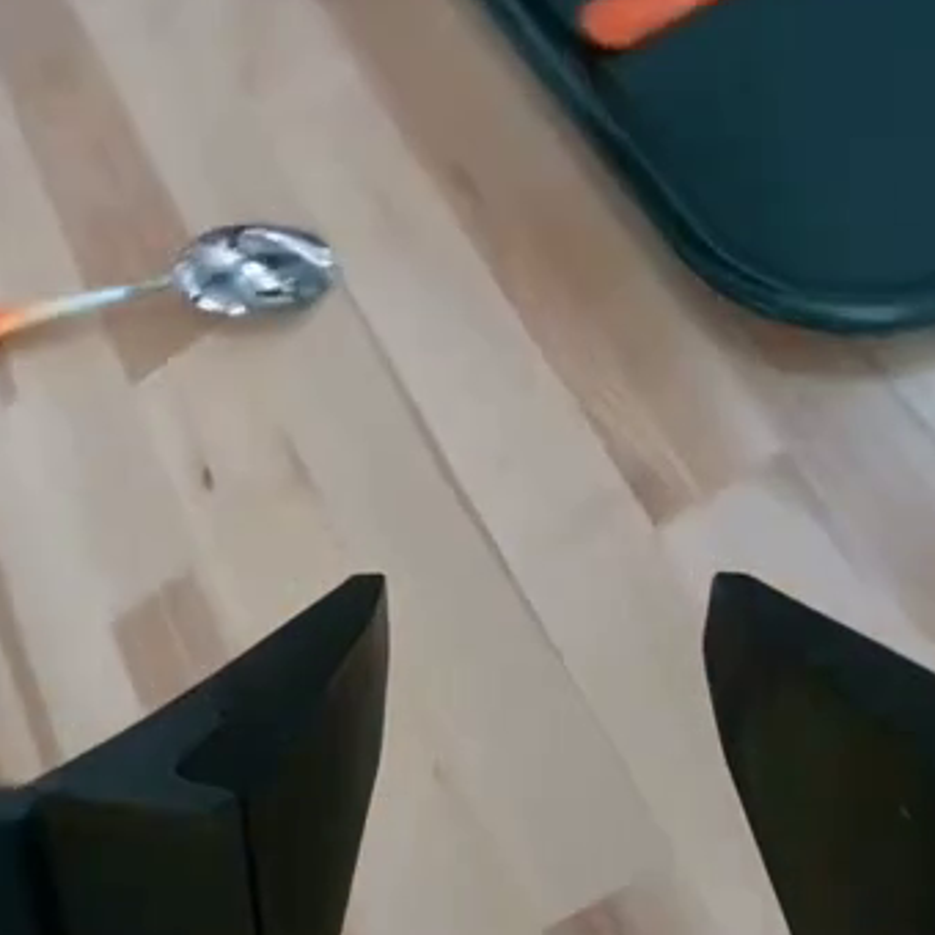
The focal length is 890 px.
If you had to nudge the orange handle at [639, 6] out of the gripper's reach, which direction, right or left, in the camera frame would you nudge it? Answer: right
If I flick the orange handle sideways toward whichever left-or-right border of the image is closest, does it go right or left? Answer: right
